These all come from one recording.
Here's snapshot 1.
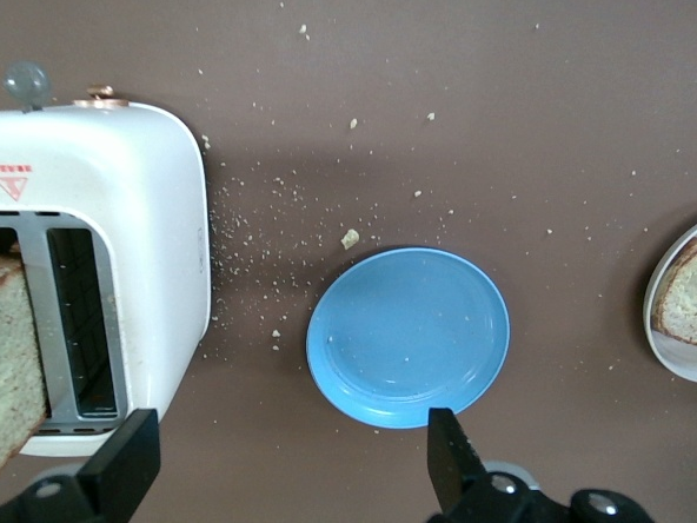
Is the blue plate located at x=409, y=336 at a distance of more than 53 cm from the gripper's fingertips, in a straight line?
No.
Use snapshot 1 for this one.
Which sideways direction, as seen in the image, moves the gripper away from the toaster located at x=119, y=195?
right
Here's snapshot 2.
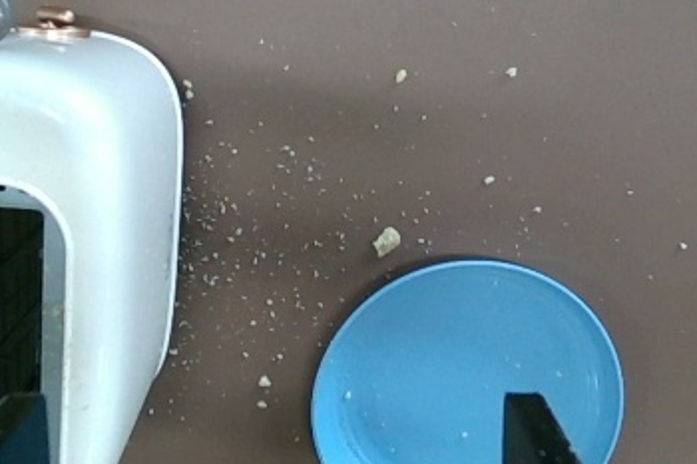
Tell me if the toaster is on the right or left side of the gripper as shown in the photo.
left
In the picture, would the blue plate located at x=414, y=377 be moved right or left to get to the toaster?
left
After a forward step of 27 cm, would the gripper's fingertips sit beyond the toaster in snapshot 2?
Yes.
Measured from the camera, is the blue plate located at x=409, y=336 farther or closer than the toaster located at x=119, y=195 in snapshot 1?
farther
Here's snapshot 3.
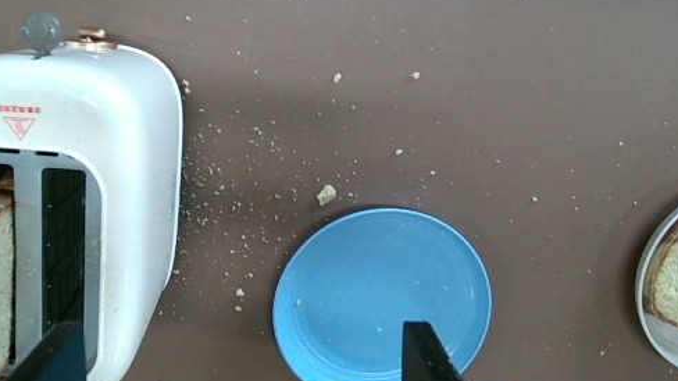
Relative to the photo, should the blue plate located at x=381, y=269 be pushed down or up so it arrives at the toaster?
up
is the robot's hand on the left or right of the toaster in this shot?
right
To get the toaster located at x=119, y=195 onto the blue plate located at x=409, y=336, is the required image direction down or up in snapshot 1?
down
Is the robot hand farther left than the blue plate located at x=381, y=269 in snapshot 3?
Yes.
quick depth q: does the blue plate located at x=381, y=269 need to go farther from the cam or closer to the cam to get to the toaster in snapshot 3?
closer
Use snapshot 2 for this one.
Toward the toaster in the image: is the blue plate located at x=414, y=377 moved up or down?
up
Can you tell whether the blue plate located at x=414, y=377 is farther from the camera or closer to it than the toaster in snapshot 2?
farther
